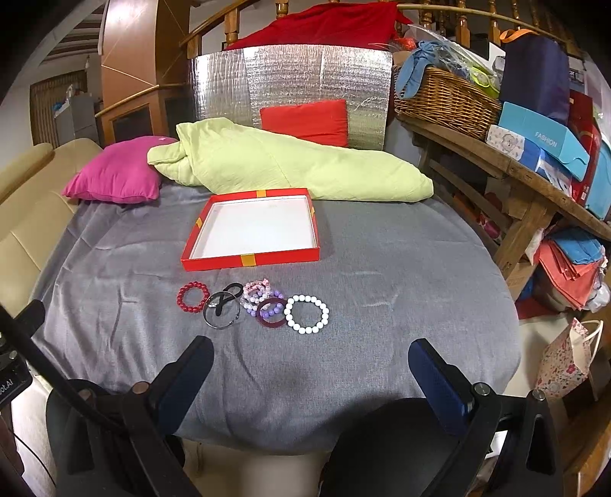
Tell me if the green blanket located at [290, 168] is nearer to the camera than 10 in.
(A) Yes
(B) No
B
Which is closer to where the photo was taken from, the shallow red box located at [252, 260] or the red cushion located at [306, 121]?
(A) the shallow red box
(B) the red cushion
A
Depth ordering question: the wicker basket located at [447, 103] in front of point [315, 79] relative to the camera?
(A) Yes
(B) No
A
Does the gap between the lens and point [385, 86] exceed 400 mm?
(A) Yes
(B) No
A
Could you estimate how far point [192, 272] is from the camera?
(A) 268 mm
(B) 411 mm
B
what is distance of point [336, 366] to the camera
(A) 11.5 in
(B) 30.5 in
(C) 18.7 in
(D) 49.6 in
A
